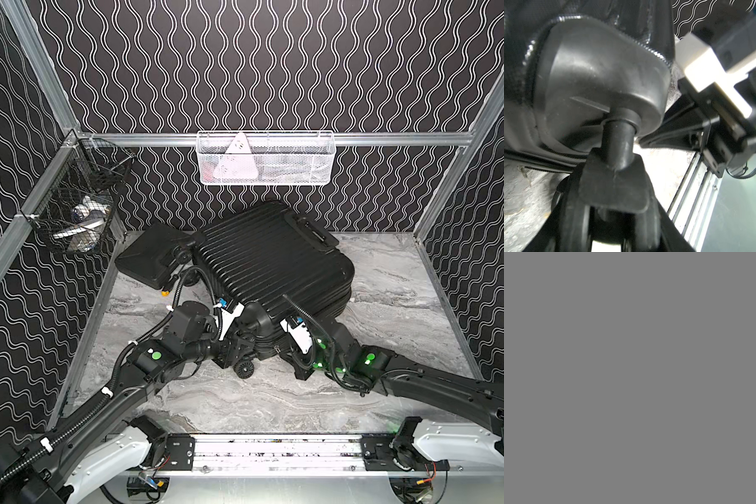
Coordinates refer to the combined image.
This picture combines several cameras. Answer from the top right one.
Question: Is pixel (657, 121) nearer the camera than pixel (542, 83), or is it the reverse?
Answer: pixel (542, 83)

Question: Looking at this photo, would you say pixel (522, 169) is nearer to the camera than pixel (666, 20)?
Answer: no

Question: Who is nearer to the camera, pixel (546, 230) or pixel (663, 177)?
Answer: pixel (546, 230)

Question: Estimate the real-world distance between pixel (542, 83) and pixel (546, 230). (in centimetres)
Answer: ~5.5 centimetres

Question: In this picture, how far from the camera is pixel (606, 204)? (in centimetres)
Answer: ~5.3 centimetres

